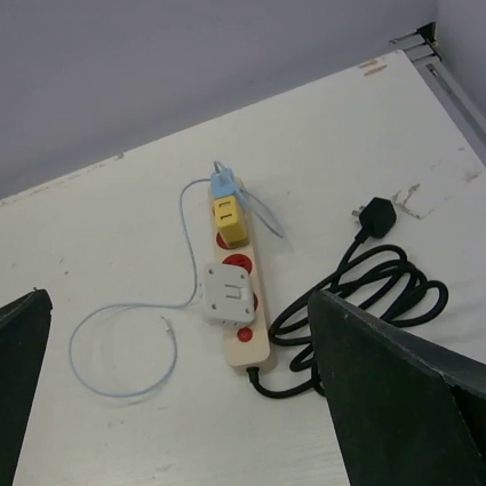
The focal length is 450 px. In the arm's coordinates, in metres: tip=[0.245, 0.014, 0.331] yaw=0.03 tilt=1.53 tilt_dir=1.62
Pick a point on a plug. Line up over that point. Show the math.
Plug: pixel (377, 217)
Going straight down, the gripper lands at: (323, 477)
Offset right in the image ≈ 0.104 m
Offset up in the image ≈ 0.233 m
Image right, in the arm's axes = (cos(yaw), sin(yaw)) = (cos(0.03), sin(0.03)) = (1.000, 0.030)
Image up, in the arm's axes = (-sin(yaw), cos(yaw)) = (-0.030, 1.000)
Move = offset right × image right + offset up × image up = 0.104 × (1.000, 0.030) + 0.233 × (-0.030, 1.000) = (0.097, 0.236) m
Target = tip + move = (0.245, 0.014) + (0.097, 0.236) = (0.342, 0.250) m
Distance to move = √(0.097² + 0.236²) = 0.255 m
Lined up before moving (within 0.02 m)? 0.255 ≥ 0.02, so no
